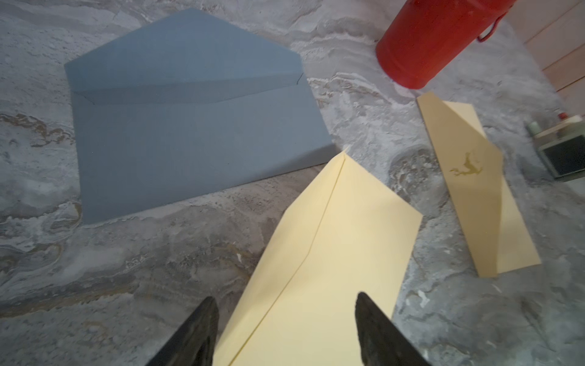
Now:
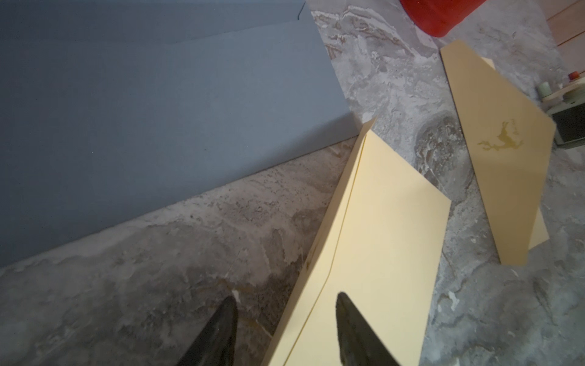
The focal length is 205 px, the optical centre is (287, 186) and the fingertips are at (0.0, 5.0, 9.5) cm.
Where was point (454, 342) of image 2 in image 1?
[422, 334]
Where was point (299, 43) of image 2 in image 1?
[297, 99]
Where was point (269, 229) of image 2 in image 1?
[265, 217]
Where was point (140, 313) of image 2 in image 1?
[180, 256]
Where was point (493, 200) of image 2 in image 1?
[467, 219]
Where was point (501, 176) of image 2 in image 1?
[470, 197]
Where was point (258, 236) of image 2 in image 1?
[257, 221]
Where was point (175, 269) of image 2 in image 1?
[203, 233]
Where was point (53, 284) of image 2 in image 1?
[138, 230]
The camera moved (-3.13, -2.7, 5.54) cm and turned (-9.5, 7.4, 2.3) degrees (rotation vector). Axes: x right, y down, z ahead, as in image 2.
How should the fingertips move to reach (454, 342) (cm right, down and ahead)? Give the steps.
In image 1: (422, 334)
Lens distortion: small
Corrected for the turn = (422, 334) rotated by (9.5, -7.4, -2.3) degrees = (381, 276)
Disparity in x = 381 − 454 = -73 px
Pixels from centre = 381 − 287 = 94 px
Depth = (focal length × move right − pixels from centre × move ahead) ÷ disparity = (205 × (-3.13) − 94 × 5.54) ÷ (-73) = (-641.65 − 520.76) ÷ (-73) = -1162.41 ÷ (-73) = 15.9 cm
Right of the camera ≈ 13.0 cm
Down from the camera ≈ 11.3 cm
Offset = (right, down, depth) − fingertips = (13.0, 11.3, 15.9) − (0.0, 5.0, 9.5) = (13.0, 6.3, 6.4) cm
If I closed now, would that point be between the fingertips? no
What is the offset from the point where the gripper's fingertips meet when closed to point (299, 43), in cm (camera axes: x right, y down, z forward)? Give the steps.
In image 1: (297, 99)
Lens distortion: small
Corrected for the turn = (297, 99) rotated by (9.5, -7.4, -2.3) degrees = (266, 55)
Disparity in x = 266 − 299 = -33 px
Pixels from centre = 266 − 287 = -21 px
Depth = (focal length × move right − pixels from centre × move ahead) ÷ disparity = (205 × (-3.13) − (-21) × 5.54) ÷ (-33) = (-641.65 − (-116.34)) ÷ (-33) = -525.31 ÷ (-33) = 15.9 cm
Right of the camera ≈ 1.0 cm
Down from the camera ≈ -10.4 cm
Offset = (right, down, depth) − fingertips = (1.0, -10.4, 15.9) − (0.0, 5.0, 9.5) = (1.0, -15.4, 6.4) cm
If I closed now, would that point be between the fingertips? no
